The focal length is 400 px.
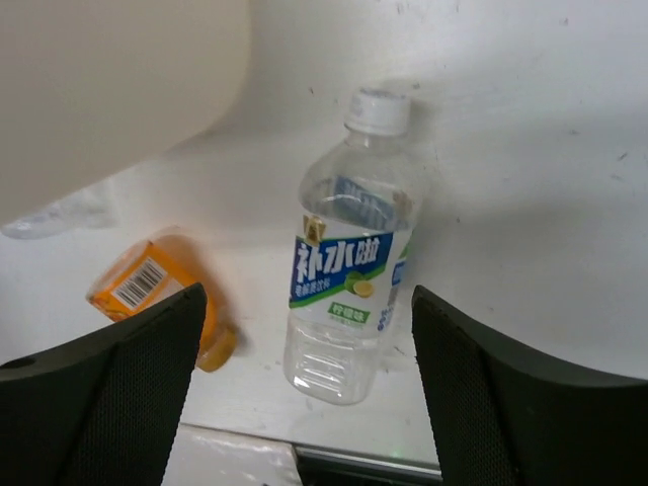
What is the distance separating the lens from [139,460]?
0.320 feet

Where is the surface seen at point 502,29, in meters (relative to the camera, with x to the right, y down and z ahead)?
(0.087, -0.107, 0.192)

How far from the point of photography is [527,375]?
0.068 m

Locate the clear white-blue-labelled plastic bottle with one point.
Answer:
(349, 273)

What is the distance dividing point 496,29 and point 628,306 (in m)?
0.175

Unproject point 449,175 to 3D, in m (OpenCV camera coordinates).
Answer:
(0.073, -0.043, 0.233)

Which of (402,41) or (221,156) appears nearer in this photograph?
(402,41)

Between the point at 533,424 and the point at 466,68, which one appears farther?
the point at 466,68

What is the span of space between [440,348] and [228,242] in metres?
0.235

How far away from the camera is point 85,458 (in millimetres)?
76

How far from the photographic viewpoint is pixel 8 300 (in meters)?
0.480

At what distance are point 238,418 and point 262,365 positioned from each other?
99 mm

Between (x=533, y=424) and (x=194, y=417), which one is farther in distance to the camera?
(x=194, y=417)

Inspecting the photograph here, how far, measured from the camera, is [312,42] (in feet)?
0.738

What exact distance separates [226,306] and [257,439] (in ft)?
0.580

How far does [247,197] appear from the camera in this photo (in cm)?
29.0

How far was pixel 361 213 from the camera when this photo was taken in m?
0.194

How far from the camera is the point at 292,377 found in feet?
0.870
